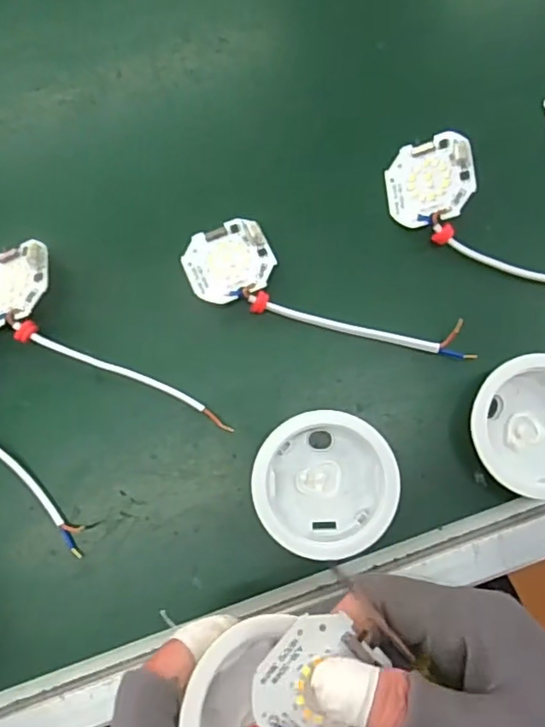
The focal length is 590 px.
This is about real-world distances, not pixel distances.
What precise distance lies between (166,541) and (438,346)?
7.13 inches

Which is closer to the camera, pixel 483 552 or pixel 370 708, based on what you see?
pixel 370 708

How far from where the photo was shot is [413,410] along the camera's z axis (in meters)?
0.323

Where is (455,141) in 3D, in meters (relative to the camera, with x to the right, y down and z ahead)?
(0.100, -0.121, 0.324)

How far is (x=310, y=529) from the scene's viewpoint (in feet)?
1.017

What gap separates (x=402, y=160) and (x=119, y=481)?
0.791 ft

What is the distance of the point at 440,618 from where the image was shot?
0.677 feet

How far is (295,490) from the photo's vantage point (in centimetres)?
31.1

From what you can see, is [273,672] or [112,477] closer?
[273,672]

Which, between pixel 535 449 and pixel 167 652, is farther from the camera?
pixel 535 449

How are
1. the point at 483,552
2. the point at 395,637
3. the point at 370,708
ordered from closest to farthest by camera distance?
1. the point at 370,708
2. the point at 395,637
3. the point at 483,552

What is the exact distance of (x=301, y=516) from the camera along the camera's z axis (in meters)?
0.310

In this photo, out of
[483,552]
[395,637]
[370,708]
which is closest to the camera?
[370,708]

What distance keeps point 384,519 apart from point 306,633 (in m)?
0.100

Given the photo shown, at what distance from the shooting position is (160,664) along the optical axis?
20.3 centimetres

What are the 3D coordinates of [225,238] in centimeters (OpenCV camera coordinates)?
(-2.6, -7.0, 33.5)

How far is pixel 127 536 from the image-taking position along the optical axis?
31.4 centimetres

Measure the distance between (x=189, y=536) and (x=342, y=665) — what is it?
5.26 inches

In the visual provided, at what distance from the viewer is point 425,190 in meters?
0.332

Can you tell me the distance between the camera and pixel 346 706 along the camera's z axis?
19.1 cm

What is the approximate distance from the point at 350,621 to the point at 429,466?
127 mm

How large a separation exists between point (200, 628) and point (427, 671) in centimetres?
8.5

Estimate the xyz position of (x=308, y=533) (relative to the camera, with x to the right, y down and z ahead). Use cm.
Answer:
(1.9, 9.1, 31.0)
